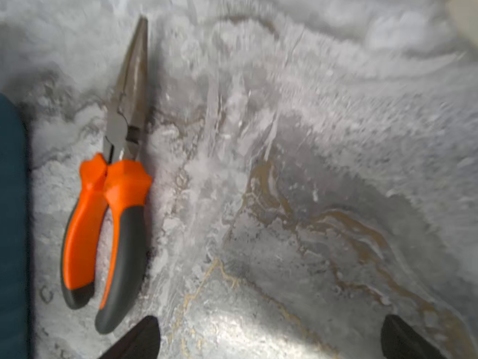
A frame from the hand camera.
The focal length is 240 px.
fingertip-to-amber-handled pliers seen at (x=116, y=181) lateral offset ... 8.4cm to the left
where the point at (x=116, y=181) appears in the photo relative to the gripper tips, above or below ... above
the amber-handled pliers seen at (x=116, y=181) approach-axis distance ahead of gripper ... 5.4cm
